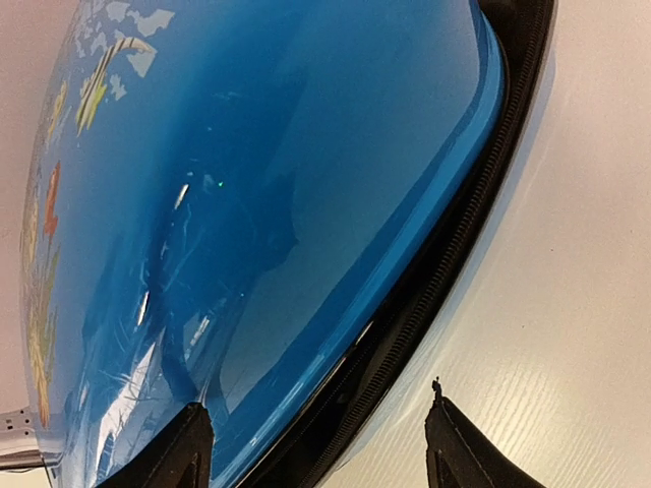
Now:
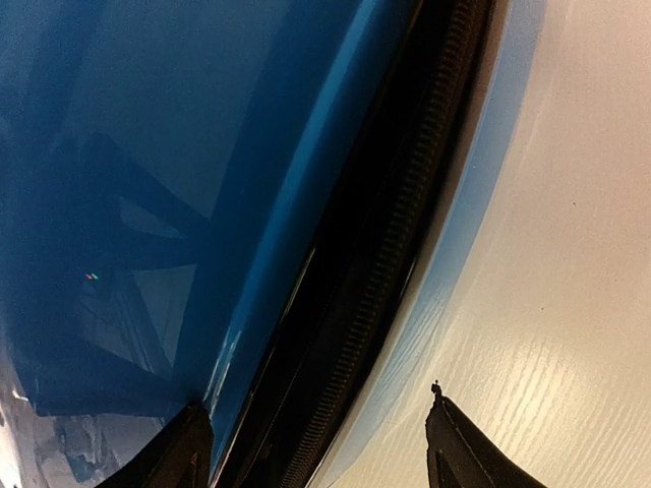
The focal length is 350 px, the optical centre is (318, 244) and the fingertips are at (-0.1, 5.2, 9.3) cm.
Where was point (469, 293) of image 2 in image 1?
[469, 310]
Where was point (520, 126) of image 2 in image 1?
[524, 176]
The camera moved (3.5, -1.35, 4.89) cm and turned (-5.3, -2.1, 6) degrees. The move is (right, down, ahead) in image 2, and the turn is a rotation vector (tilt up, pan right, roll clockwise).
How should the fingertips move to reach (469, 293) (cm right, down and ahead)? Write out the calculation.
Match in image 1: (469, 310)
Lens distortion: significant, but it mostly cancels in the depth
Without the rotation = (469, 310) rotated by (5.3, 2.1, -6) degrees = (487, 261)
Shift in y = 261 − 293 = -32 px
Pixels from centre = 261 − 244 = 17 px
Depth = (focal length × move down − pixels from centre × move ahead) ÷ shift = (350 × (-1.35) − 17 × 4.89) ÷ (-32) = (-472.5 − 83.13) ÷ (-32) = -555.63 ÷ (-32) = 17.4 cm
Right of the camera ≈ 8.1 cm
Down from the camera ≈ 2.6 cm
From the fingertips = (right, down, depth) − fingertips = (8.1, 2.6, 17.4) − (-0.1, 5.2, 9.3) = (8.2, -2.6, 8.1) cm
Between the fingers? no
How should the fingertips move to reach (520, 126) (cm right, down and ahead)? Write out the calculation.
Match in image 1: (524, 176)
Lens distortion: too large to triangulate
Estimated depth ≈ 15.3 cm
Right of the camera ≈ 10.4 cm
Down from the camera ≈ -6.1 cm
From the fingertips = (right, down, depth) − fingertips = (10.4, -6.1, 15.3) − (-0.1, 5.2, 9.3) = (10.5, -11.3, 6.0) cm
Between the fingers? no
